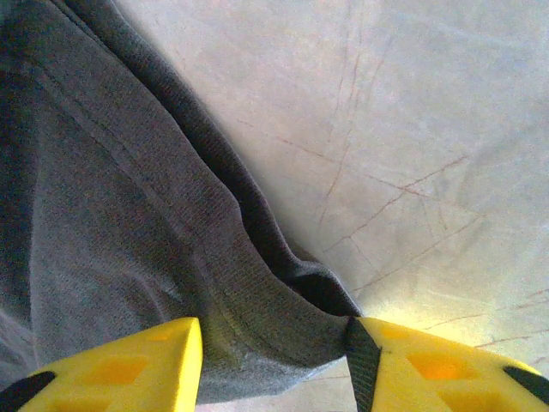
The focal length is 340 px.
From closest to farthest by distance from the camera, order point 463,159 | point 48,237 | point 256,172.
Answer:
point 463,159, point 256,172, point 48,237

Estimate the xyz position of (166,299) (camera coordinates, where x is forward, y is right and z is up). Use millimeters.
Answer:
(94, -29, -26)

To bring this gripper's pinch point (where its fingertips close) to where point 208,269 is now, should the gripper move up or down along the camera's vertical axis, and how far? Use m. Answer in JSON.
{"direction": "up", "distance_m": 0.019}

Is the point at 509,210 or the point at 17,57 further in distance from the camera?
the point at 17,57

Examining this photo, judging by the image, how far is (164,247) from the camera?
89 millimetres

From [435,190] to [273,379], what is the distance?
65 mm

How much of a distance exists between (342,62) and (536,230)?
49 millimetres

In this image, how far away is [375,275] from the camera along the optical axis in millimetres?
83

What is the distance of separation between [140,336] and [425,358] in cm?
6.3

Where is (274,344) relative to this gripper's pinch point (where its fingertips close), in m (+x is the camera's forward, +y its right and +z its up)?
(-0.010, -0.001, 0.001)

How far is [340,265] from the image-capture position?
0.09 m

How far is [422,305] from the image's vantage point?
0.266ft

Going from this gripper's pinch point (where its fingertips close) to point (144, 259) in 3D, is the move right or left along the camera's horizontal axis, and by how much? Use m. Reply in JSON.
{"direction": "left", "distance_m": 0.036}

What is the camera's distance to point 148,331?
80mm

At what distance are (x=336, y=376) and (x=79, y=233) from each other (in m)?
0.09

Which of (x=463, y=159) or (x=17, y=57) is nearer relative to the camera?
(x=463, y=159)

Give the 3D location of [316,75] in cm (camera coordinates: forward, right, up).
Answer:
(6.6, 0.9, 2.6)

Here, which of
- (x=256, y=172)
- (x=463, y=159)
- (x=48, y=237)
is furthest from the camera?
(x=48, y=237)

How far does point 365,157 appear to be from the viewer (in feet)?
0.23

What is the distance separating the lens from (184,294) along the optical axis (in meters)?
0.09

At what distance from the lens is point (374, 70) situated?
62 mm

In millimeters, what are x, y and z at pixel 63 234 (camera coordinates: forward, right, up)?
(104, -64, -9)

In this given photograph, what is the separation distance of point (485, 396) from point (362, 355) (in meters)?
0.03

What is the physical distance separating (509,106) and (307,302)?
0.185ft

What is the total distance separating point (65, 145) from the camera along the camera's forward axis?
3.64 inches

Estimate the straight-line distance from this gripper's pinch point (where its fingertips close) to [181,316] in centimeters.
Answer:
2.7
